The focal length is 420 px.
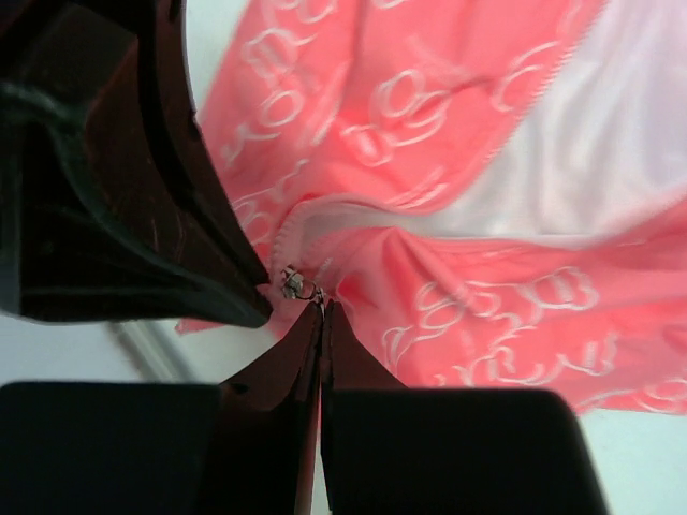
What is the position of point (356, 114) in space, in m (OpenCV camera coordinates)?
(0.008, -0.087, 0.244)

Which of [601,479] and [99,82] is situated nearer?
[99,82]

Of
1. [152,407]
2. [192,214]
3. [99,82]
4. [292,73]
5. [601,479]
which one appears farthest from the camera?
[601,479]

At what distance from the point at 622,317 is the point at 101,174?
0.976 feet

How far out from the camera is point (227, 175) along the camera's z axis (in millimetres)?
251

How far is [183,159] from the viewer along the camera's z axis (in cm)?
11.0

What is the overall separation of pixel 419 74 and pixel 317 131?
65 mm

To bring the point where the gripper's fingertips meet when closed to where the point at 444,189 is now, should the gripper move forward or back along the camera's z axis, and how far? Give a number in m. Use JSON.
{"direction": "forward", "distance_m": 0.093}

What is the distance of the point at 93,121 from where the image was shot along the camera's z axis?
0.064m

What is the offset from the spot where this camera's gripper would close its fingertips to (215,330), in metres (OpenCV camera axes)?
(-0.093, 0.035, 0.175)

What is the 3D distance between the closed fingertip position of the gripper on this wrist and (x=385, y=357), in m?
0.109

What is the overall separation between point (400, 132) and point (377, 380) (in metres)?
0.194

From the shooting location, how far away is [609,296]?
0.256 meters

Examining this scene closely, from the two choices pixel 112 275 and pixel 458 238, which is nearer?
pixel 112 275

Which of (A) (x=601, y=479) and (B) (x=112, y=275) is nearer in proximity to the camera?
(B) (x=112, y=275)

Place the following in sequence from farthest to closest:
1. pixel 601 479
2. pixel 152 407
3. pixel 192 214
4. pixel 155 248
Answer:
pixel 601 479, pixel 192 214, pixel 155 248, pixel 152 407

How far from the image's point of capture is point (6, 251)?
0.092 metres

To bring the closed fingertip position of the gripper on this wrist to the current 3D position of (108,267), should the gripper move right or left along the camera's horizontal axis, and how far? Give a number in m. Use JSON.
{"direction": "left", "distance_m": 0.063}

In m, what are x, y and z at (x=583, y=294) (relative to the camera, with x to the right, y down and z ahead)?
(0.148, 0.019, 0.257)

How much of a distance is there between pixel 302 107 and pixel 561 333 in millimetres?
211

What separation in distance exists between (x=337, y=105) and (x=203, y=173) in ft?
0.466

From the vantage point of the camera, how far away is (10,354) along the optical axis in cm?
34.6

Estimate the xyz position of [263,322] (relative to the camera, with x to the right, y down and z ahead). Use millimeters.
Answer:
(-32, 23, 167)

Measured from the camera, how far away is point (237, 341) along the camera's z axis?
1.063 feet

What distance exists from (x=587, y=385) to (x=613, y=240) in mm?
96

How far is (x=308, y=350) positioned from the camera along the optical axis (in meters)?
0.097

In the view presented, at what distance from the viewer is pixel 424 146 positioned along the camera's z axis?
0.804 ft
